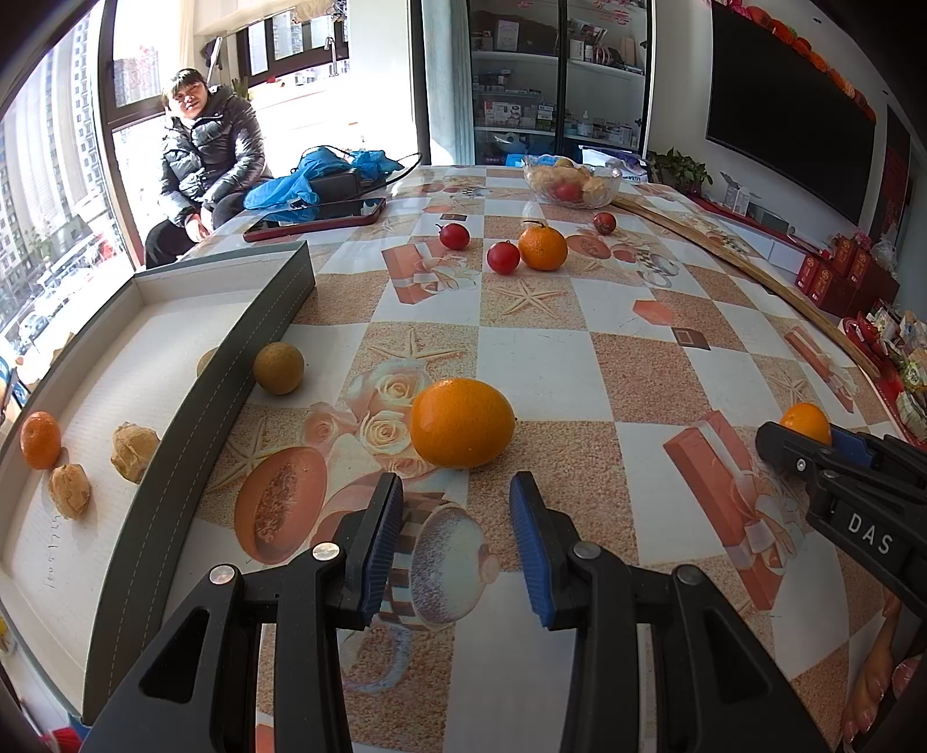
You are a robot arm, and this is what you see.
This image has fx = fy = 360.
Query: Let's figure out how wide the large orange located at (x=462, y=424) is. Roughly is fine. Tell me briefly.
Result: Looks like 0.04 m.
Query: Estimate how far from the lens the phone located at (x=278, y=223) is. Roughly is fine. Tell me briefly.
Result: 0.34 m.
Query: I want to know how far the round brown fruit located at (x=278, y=364) is from the camera. Roughly is fine. Tell me briefly.
Result: Estimated at 0.15 m.
